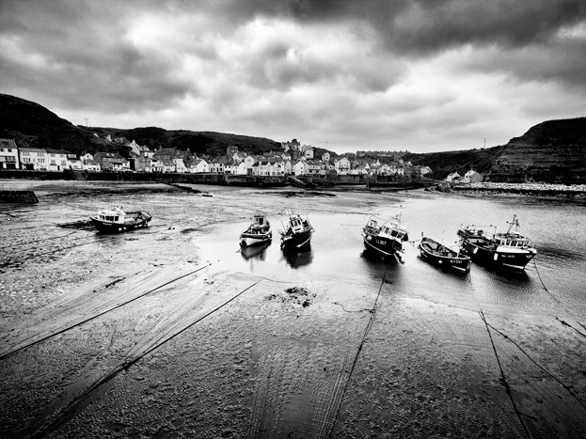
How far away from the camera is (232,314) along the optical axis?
11793 mm

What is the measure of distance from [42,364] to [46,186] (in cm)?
7155

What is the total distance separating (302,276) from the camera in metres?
16.9

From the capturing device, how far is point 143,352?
9016 mm

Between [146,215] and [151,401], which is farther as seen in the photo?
[146,215]

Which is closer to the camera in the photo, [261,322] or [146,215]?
[261,322]

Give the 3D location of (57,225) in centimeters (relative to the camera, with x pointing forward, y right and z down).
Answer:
(2746, -2233, 55)

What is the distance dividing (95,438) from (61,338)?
4910 mm

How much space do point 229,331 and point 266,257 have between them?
10242 mm

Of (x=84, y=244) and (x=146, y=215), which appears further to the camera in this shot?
(x=146, y=215)

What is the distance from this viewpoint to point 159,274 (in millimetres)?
15617

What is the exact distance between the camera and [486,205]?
61.7 m

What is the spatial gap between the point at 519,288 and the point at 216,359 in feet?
56.8

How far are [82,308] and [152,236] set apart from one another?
13.8 metres

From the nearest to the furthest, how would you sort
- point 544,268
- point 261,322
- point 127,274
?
point 261,322 < point 127,274 < point 544,268

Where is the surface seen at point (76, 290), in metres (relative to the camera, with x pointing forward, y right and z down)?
(13.16, -9.85, 3.26)

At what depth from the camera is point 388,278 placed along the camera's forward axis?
56.7 feet

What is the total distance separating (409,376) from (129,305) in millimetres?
10884

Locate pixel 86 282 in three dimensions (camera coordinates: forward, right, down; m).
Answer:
(14.18, -10.16, 3.10)

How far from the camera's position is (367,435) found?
6491 millimetres

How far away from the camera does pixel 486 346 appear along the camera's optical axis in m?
10.3

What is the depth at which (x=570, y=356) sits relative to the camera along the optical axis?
9.84 m

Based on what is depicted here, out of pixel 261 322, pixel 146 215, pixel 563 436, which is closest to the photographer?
pixel 563 436
